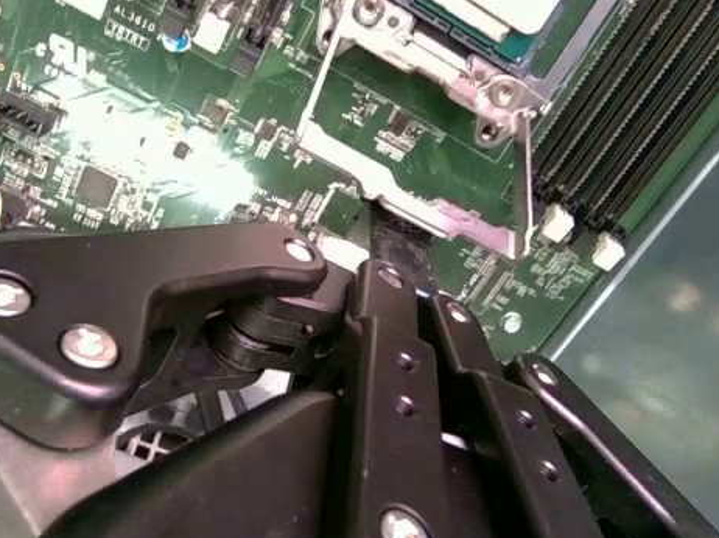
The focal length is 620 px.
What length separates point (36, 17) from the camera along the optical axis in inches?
6.74

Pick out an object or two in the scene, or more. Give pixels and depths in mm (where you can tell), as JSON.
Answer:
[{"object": "thin lever", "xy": [526, 178], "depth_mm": 190}, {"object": "cover", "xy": [347, 160]}]

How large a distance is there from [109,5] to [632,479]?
0.173 m

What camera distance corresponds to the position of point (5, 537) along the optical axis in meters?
0.062

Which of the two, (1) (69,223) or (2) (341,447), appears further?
(1) (69,223)

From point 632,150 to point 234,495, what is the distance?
175 mm

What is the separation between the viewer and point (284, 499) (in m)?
0.068

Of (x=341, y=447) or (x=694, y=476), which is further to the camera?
(x=694, y=476)

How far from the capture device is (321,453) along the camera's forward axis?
0.078 meters

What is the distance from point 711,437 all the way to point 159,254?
14.0 centimetres

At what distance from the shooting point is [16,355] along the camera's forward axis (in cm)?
6.3

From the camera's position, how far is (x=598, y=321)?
0.695 ft

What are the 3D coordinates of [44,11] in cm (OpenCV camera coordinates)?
(-8.9, -7.3, 17.1)

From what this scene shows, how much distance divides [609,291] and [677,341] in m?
0.038

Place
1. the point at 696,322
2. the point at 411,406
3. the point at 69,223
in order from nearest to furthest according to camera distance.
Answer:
the point at 411,406 → the point at 696,322 → the point at 69,223

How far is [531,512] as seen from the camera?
7.5 centimetres

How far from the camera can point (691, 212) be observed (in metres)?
0.196

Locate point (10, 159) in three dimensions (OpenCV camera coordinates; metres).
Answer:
(-0.108, -0.034, 0.187)
